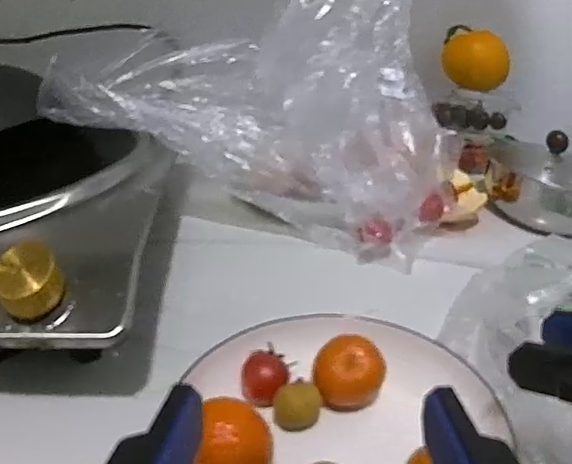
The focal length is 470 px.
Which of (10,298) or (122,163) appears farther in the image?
(122,163)

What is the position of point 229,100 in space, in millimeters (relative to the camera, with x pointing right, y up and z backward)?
(-57, 134, -457)

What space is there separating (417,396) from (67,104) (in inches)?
15.17

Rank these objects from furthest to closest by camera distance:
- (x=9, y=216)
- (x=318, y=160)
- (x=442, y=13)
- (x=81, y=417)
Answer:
(x=442, y=13) → (x=318, y=160) → (x=9, y=216) → (x=81, y=417)

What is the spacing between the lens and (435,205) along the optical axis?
44.2 centimetres

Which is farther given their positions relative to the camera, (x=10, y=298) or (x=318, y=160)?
(x=318, y=160)

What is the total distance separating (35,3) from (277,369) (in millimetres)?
608

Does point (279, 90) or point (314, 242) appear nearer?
point (279, 90)

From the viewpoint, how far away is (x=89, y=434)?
0.232 meters

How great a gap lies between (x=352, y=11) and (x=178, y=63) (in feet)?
0.680

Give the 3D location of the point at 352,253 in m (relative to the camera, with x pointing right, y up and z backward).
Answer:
(0.060, -0.019, -0.416)

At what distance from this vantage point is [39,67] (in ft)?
1.878

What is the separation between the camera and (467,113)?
1.997 ft

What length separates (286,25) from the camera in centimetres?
32.2

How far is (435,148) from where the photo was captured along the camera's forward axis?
44.4 cm

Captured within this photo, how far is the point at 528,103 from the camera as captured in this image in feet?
2.397

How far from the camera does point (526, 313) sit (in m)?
0.250

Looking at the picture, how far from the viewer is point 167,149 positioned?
410mm

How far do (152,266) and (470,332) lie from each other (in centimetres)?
26.5

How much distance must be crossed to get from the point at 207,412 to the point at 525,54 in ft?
2.539

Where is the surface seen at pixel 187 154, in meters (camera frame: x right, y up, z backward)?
(-0.091, 0.072, -0.420)

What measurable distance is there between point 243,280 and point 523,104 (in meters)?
0.639

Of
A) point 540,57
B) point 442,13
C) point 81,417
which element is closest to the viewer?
point 81,417
